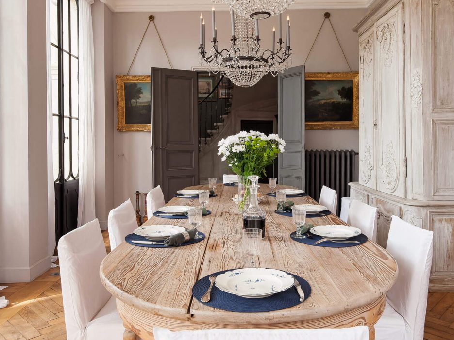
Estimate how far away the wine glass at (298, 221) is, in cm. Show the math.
Endpoints: (298, 204), (300, 237)
Physical span ≈ 16.9 cm
Apparent span = √((300 - 298)² + (237 - 204)²) = 33 px
Focal length ≈ 380 px
Distance = focal length × physical span / apparent span = 380 × 16.9 / 33 = 194.6 cm
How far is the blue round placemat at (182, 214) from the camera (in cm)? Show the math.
Endpoints: (153, 215), (211, 213)
Physical span ≈ 38.8 cm
Apparent span = √((211 - 153)² + (215 - 213)²) = 58 px
Distance = focal length × physical span / apparent span = 380 × 38.8 / 58 = 254.2 cm
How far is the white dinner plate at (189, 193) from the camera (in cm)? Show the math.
Endpoints: (176, 192), (199, 192)
Physical span ≈ 20.8 cm
Apparent span = 199 - 176 = 23 px
Distance = focal length × physical span / apparent span = 380 × 20.8 / 23 = 343.7 cm
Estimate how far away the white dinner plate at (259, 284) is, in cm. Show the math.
Endpoints: (214, 281), (295, 281)
Physical span ≈ 27.5 cm
Apparent span = 295 - 214 = 81 px
Distance = focal length × physical span / apparent span = 380 × 27.5 / 81 = 129.0 cm
